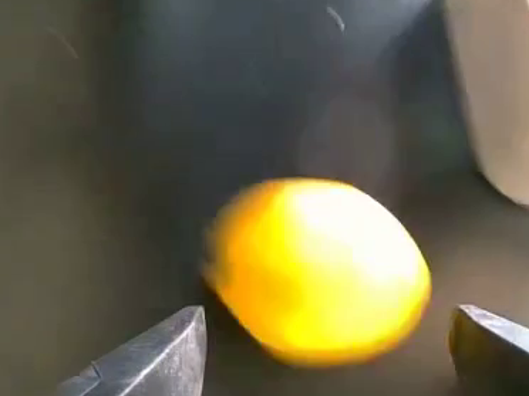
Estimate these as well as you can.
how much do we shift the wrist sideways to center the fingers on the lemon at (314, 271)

0.5 centimeters left

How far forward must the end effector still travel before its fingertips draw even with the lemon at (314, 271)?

0.6 centimeters

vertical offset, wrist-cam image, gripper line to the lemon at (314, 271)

1.1 centimeters up

